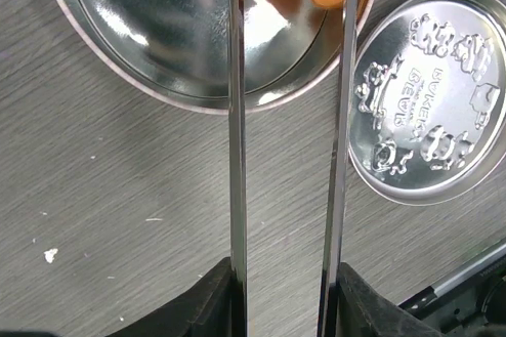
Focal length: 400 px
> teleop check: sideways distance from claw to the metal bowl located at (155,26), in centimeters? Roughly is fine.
7 centimeters left
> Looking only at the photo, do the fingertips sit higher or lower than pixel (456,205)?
Lower
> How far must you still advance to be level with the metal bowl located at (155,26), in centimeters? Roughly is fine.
Approx. 13 centimeters
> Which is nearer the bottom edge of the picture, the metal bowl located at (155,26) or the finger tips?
The finger tips
